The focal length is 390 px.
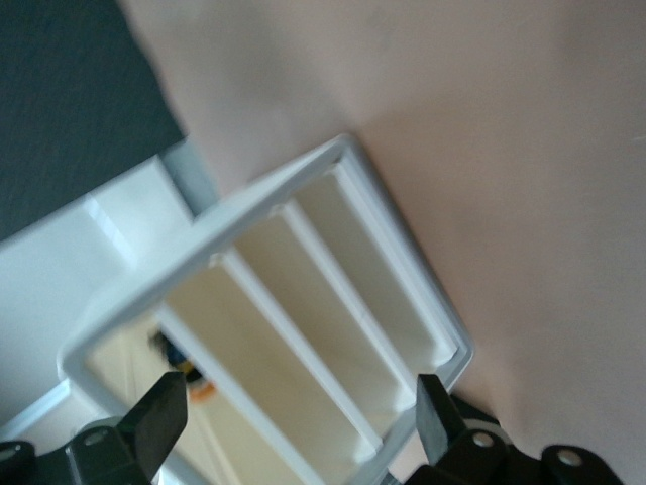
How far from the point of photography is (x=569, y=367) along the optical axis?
1.122 feet

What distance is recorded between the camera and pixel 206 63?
0.507m

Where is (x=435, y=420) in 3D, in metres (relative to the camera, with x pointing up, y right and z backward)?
(-0.056, 0.035, -0.126)

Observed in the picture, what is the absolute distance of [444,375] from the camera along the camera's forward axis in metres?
0.426

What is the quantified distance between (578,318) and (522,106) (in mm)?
173

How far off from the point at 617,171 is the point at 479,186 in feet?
0.302

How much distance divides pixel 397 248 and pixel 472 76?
187 millimetres

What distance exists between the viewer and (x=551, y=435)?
433mm

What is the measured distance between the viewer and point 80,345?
10.31 inches

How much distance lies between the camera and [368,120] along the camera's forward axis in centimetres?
34.5

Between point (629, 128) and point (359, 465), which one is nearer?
point (629, 128)

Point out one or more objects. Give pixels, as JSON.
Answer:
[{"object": "drawer fronts", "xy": [304, 332]}]

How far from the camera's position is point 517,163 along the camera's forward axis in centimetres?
26.1

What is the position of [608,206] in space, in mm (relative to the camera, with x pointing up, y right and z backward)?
(24, 169, -232)

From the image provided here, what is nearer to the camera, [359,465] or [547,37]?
[547,37]

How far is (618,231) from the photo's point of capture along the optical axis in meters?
0.237

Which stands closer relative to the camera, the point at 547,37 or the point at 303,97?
the point at 547,37

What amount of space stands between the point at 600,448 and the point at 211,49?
0.607m
